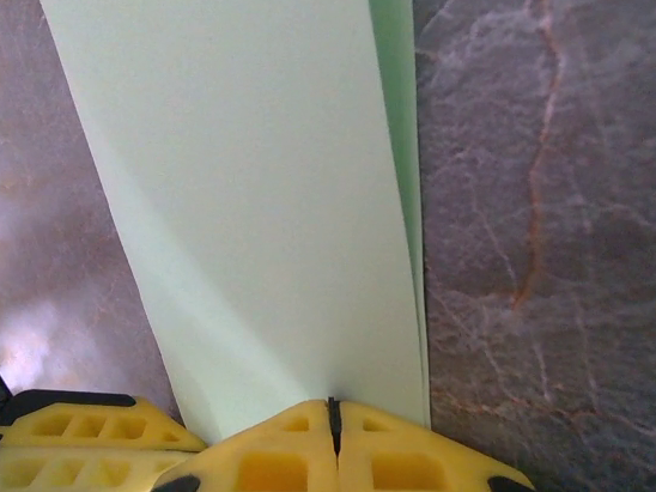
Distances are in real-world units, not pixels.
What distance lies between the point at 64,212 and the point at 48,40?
0.220ft

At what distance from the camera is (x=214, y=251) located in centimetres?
10.8

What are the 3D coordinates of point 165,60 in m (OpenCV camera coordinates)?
(-0.034, -0.038, 0.098)

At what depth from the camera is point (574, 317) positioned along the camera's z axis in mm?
54

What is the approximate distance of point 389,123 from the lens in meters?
0.06

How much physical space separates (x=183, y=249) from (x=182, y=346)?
1.42 inches

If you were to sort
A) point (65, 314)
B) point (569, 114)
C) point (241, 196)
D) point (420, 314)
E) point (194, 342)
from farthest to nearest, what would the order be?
point (65, 314)
point (194, 342)
point (241, 196)
point (420, 314)
point (569, 114)

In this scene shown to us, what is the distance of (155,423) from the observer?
155 mm

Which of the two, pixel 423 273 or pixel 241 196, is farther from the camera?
pixel 241 196

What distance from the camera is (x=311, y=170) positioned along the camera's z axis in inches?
3.03

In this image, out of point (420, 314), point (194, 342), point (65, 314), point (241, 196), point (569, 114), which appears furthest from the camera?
point (65, 314)

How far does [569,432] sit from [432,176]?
3.8 cm

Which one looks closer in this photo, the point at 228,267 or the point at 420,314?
the point at 420,314

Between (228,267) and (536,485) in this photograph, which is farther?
(228,267)

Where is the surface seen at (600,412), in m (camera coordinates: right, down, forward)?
(0.033, 0.020, 0.055)

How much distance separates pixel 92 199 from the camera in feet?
0.52

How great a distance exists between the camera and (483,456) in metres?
0.07

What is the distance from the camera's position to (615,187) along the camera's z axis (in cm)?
4.7

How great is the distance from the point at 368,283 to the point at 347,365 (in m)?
0.02

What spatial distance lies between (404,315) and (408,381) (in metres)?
0.01

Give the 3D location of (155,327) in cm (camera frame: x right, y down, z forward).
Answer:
(-5.6, 2.6, 15.2)

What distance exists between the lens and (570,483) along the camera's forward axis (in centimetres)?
6.1

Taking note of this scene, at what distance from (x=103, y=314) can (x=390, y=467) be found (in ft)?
0.50
